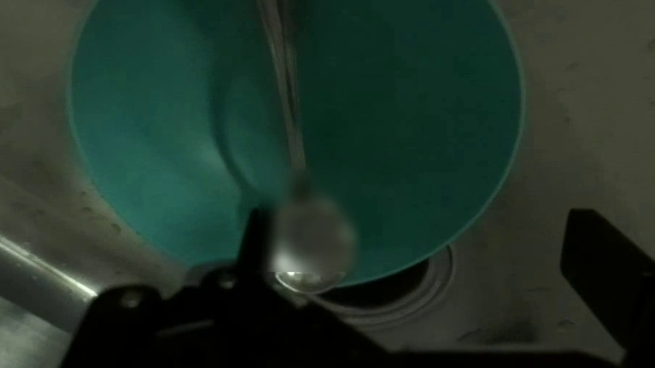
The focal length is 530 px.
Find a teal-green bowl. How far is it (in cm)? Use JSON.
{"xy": [415, 86], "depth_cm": 23.9}
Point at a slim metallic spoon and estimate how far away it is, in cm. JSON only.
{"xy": [283, 51], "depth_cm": 22.9}
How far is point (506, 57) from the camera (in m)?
0.183
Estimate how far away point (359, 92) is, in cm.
26.1
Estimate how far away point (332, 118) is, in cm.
27.3
